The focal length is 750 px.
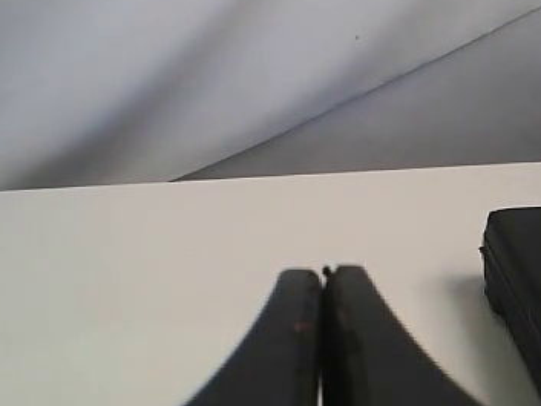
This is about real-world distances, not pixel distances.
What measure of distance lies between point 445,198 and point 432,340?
208mm

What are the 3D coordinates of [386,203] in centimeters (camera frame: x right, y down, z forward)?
(10.1, 0.0, 64.7)

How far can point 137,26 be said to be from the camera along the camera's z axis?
0.849m

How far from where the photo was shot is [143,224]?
0.623 metres

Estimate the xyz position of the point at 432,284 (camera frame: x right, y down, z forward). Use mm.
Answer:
(114, 57, 528)

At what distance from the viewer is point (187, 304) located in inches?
20.35

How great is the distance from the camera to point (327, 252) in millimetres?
573

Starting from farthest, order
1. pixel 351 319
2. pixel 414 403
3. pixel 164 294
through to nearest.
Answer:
pixel 164 294
pixel 351 319
pixel 414 403

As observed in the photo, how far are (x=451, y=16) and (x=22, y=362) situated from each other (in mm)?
632

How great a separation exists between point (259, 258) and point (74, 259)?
0.137m

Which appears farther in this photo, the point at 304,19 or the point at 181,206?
the point at 304,19

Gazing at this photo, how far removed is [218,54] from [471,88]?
1.056ft

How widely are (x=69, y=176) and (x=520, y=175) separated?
1.770 ft

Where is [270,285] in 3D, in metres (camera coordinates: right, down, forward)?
(0.000, 0.057, 0.531)

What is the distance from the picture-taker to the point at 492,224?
0.502 m

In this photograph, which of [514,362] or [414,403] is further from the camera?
[514,362]

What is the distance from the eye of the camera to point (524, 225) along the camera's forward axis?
49.0 cm

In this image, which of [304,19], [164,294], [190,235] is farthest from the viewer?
[304,19]

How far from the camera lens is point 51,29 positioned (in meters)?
0.845

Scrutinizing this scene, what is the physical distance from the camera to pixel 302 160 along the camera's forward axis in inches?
38.02

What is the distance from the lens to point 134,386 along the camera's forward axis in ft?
1.462

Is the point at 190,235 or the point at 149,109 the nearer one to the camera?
the point at 190,235

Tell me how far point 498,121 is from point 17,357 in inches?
27.38
